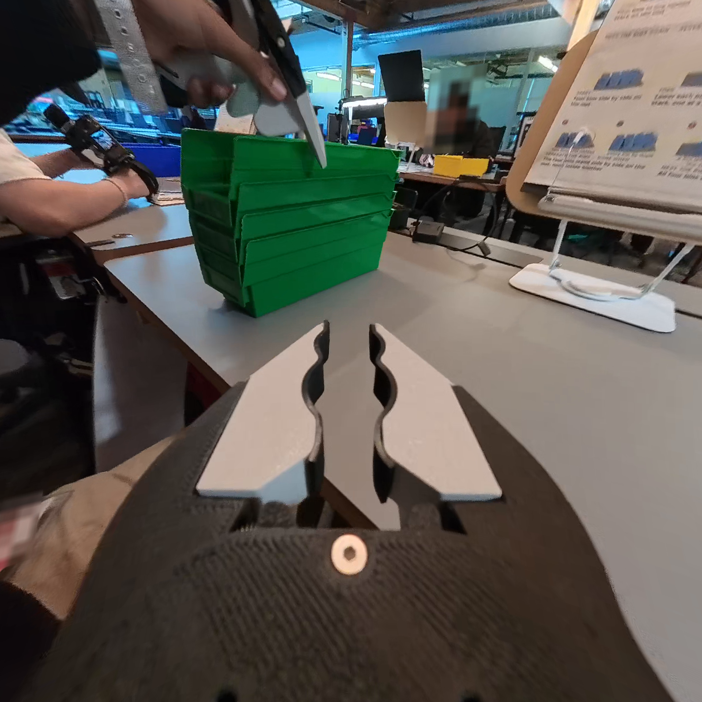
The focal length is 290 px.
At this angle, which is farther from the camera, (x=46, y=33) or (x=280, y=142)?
(x=280, y=142)

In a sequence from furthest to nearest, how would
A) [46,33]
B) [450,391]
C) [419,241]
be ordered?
[419,241] > [46,33] > [450,391]

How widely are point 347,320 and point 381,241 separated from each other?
0.643 feet

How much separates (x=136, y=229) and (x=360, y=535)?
787 mm

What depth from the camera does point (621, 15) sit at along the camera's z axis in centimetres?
37.9

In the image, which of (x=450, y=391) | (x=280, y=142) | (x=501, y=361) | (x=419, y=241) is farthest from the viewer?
(x=419, y=241)

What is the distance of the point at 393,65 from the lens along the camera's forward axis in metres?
1.658

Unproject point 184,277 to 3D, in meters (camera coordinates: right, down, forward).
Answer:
(-0.264, -0.117, 0.468)

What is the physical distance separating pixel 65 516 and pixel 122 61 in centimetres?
36.4

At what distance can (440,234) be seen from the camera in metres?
0.720

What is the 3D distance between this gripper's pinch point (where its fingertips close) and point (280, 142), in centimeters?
24.5

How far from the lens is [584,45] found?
401mm

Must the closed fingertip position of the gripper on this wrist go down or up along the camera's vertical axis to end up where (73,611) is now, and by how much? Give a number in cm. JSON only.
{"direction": "down", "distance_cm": 5.6}

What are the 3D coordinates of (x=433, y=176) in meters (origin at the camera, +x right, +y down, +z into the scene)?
(0.512, -1.089, 1.838)

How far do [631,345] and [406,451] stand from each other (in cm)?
46.6

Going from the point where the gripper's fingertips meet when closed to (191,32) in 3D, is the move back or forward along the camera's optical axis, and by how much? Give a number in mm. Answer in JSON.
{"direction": "forward", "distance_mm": 77}

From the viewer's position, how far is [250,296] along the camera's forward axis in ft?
1.179

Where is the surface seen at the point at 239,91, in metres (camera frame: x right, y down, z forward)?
(-0.121, -0.281, 0.319)

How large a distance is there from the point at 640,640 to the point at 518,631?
199mm

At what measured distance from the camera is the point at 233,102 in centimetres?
33.7

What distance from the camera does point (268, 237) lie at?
32.9cm

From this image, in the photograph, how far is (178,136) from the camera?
401.5cm

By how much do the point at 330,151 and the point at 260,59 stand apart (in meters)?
0.103

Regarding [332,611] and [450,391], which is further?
[450,391]

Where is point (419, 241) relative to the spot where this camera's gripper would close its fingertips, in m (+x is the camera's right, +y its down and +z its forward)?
(0.162, -0.246, 0.547)

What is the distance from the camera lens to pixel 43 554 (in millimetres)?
237

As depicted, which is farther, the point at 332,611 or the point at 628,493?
the point at 628,493
